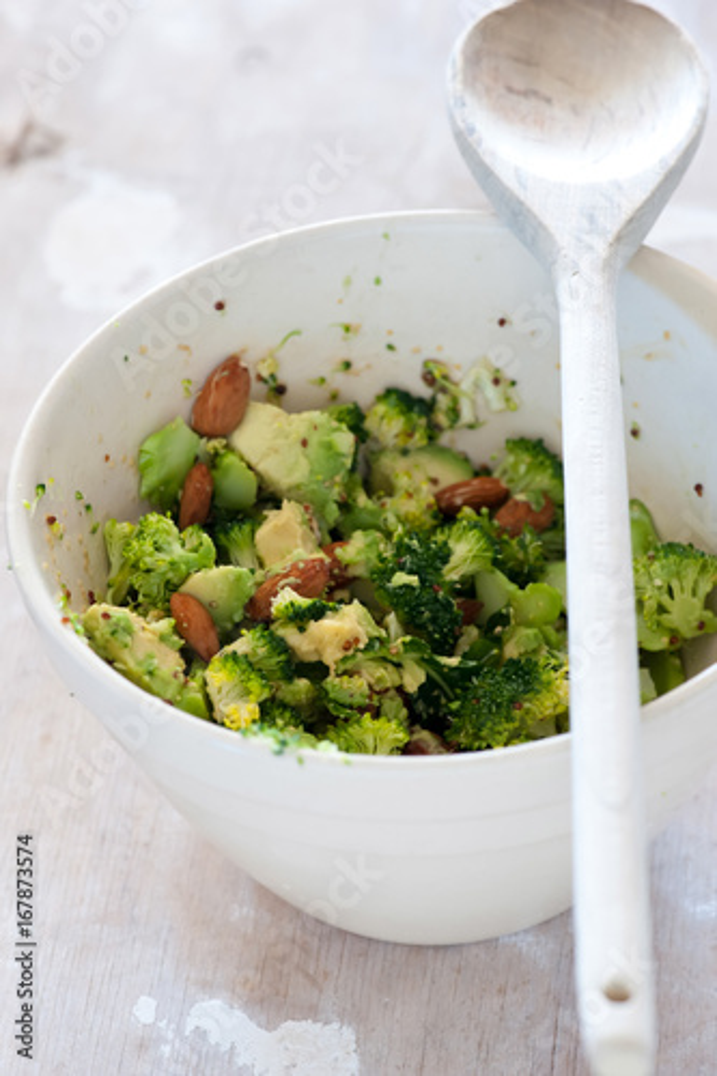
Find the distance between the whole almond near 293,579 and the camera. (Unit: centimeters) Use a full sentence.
The picture puts the whole almond near 293,579 at a depth of 52.0 cm.
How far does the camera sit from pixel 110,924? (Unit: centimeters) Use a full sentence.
Pixel 110,924 sits 53.8 cm from the camera.
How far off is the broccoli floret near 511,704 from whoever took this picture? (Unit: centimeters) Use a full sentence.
Relative to the camera, the broccoli floret near 511,704 sits at a depth of 49.6 cm.
